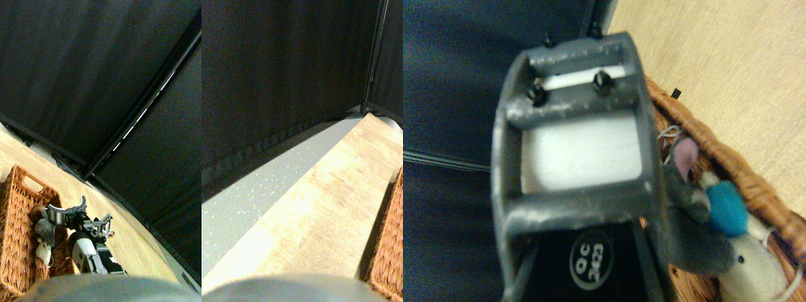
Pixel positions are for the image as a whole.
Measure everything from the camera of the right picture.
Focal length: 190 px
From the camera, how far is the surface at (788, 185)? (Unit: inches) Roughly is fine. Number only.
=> 5
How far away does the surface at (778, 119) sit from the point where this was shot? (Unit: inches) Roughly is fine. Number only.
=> 5
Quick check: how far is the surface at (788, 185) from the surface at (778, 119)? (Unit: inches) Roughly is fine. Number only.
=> 2
